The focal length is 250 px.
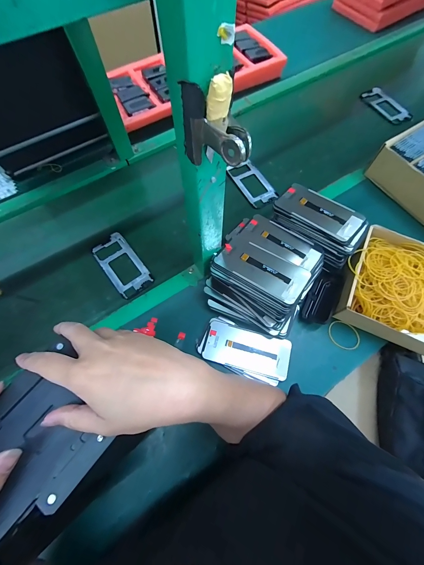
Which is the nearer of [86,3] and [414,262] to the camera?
[86,3]

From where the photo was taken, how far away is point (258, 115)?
756 millimetres

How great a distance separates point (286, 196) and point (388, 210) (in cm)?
30.4

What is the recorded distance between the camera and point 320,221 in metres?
0.463

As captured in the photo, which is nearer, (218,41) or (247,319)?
(218,41)

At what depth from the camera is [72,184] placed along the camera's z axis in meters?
0.631

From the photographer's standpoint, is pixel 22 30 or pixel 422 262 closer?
pixel 22 30

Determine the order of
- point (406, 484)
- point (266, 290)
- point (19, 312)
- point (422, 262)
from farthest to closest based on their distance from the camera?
point (19, 312) > point (422, 262) > point (266, 290) > point (406, 484)

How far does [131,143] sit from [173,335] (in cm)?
52.4

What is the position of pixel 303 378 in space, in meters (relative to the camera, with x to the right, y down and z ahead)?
(0.164, 0.172, 0.445)

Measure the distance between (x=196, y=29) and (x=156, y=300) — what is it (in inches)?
16.35

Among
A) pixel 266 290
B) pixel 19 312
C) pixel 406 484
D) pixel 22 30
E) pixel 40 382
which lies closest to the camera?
pixel 22 30

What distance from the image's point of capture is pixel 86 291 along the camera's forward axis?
0.521 meters

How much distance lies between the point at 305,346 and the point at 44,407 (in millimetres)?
414

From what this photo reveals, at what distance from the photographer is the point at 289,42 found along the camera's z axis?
37.86 inches

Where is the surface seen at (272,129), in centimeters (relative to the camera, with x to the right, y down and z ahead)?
(18.0, -45.2, 73.4)

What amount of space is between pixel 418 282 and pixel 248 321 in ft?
1.007

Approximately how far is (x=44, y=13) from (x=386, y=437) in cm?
65.3

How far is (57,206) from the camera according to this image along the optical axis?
59.7 centimetres

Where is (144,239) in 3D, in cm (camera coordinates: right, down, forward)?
(-15.8, -10.2, 58.5)

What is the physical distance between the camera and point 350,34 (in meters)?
0.948

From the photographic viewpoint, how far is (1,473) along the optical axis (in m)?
0.196

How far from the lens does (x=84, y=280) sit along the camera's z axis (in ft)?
1.735
